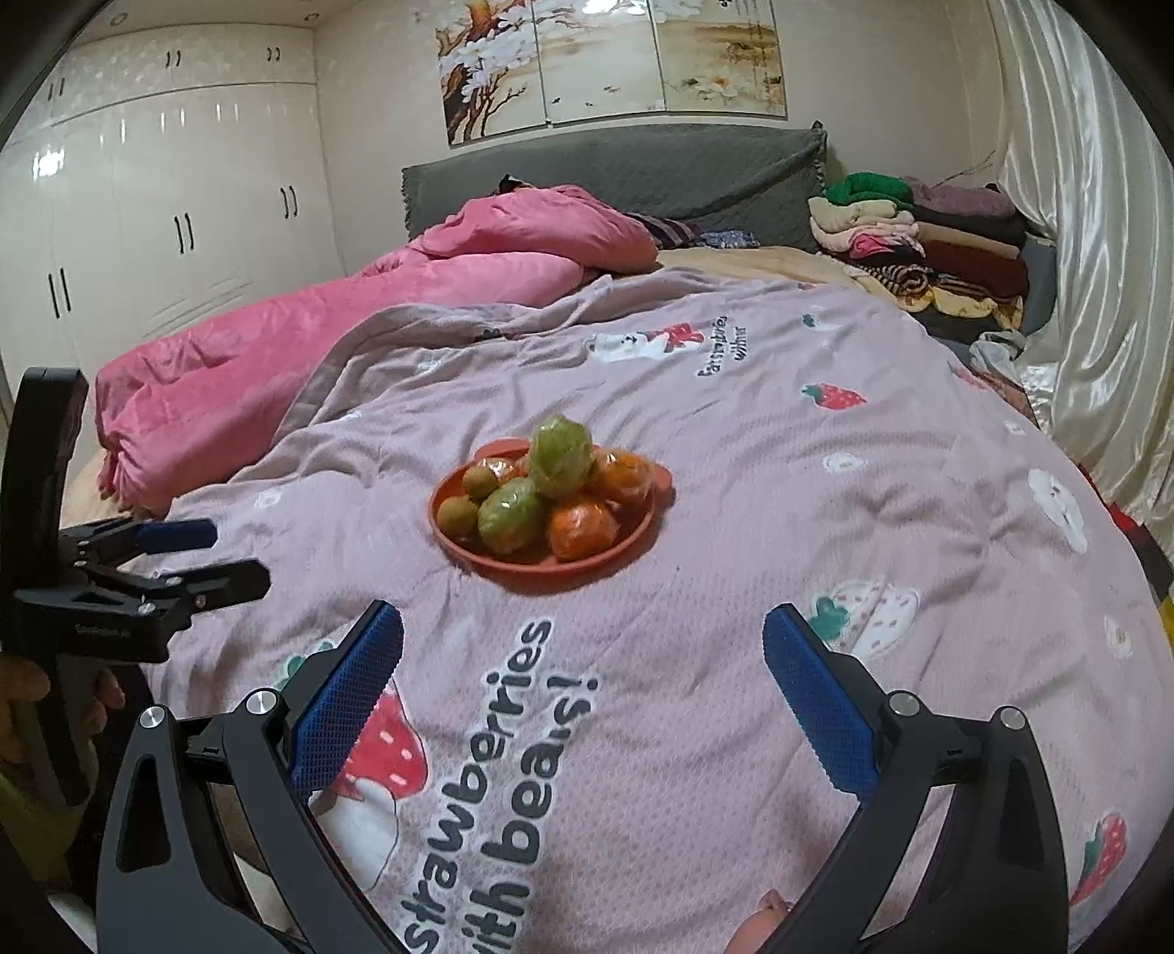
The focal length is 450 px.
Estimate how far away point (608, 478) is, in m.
0.275
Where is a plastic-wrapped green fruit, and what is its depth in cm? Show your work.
Pixel: (560, 445)
Edge pixels: (560, 415), (560, 499)
Size in pixels = 499 − 415 = 84 px
Real size ≈ 5.0 cm
Depth = focal length × real size ÷ size in pixels = 450 × 5.0 ÷ 84 = 26.8 cm
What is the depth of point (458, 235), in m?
0.928
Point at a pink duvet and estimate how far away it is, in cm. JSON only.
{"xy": [218, 409], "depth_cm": 40.1}
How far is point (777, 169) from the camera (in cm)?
148.0
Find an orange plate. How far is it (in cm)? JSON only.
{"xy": [637, 521], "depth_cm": 28.1}
